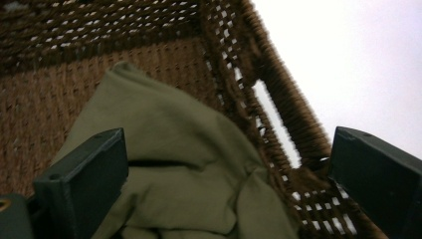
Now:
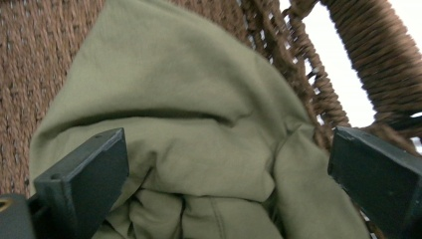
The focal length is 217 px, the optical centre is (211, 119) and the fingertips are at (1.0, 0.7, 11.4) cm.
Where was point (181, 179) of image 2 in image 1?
[156, 216]
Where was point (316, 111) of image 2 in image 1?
[267, 156]
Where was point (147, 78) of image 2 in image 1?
[132, 137]
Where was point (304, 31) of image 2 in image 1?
[253, 95]
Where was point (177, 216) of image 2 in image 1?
out of view
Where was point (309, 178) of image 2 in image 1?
[262, 212]
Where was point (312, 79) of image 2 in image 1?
[261, 131]
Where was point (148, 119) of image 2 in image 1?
[131, 168]
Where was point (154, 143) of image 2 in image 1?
[135, 187]
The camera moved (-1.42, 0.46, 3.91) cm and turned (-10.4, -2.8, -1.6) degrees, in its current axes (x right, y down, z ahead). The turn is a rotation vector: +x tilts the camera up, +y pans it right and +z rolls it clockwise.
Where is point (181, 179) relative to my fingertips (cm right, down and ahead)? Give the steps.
Match in image 1: (156, 216)
Lens distortion: small
With the camera's turn undone = (156, 216) rotated by (10.4, 2.8, 1.6) degrees = (168, 170)
Shift in x = 168 − 181 = -13 px
Pixels from centre = 168 − 211 = -43 px
Depth = (focal length × move right − pixels from centre × move ahead) / shift = (217 × (-1.42) − (-43) × 3.91) / (-13) = (-308.14 − (-168.13)) / (-13) = -140.01 / (-13) = 10.8 cm
Right of the camera = (x − centre x) × depth / focal length = (181 − 211) × 10.8 / 217 = -1.5 cm
Down from the camera = (y − centre y) × depth / focal length = (179 − 119) × 10.8 / 217 = 3.0 cm
Offset = (right, down, depth) − fingertips = (-1.5, 3.0, 10.8) − (1.0, 0.7, 11.4) = (-2.5, 2.3, -0.6) cm
Between the fingers? no
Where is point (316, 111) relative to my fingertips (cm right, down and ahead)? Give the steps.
Match in image 1: (267, 156)
Lens distortion: small
With the camera's turn undone = (267, 156) rotated by (10.4, 2.8, 1.6) degrees = (277, 118)
Shift in x = 277 − 316 = -39 px
Pixels from centre = 277 − 211 = 66 px
Depth = (focal length × move right − pixels from centre × move ahead) / shift = (217 × (-1.42) − 66 × 3.91) / (-39) = (-308.14 − 258.06) / (-39) = -566.2 / (-39) = 14.5 cm
Right of the camera = (x − centre x) × depth / focal length = (316 − 211) × 14.5 / 217 = 7.0 cm
Down from the camera = (y − centre y) × depth / focal length = (111 − 119) × 14.5 / 217 = -0.5 cm
Offset = (right, down, depth) − fingertips = (7.0, -0.5, 14.5) − (1.0, 0.7, 11.4) = (6.0, -1.2, 3.1) cm
Between the fingers? no
